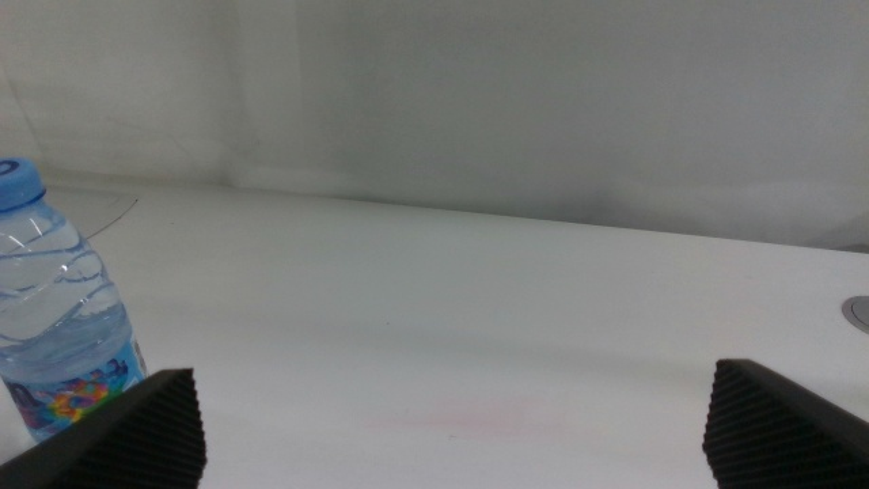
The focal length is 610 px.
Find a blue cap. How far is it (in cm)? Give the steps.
Pixel: (22, 190)
Edge pixels: (22, 158), (22, 205)
Span in pixels = 205 − 158 = 47 px
Actual span ≈ 2.2 cm
Distance = focal length × actual span ÷ span in pixels = 610 × 2.2 ÷ 47 = 28.6 cm
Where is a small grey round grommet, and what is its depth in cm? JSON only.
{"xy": [856, 307], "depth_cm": 45.5}
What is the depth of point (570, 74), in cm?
52.0
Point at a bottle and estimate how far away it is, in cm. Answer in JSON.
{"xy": [71, 355], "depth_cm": 29.6}
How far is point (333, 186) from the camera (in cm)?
61.9
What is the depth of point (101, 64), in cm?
60.7
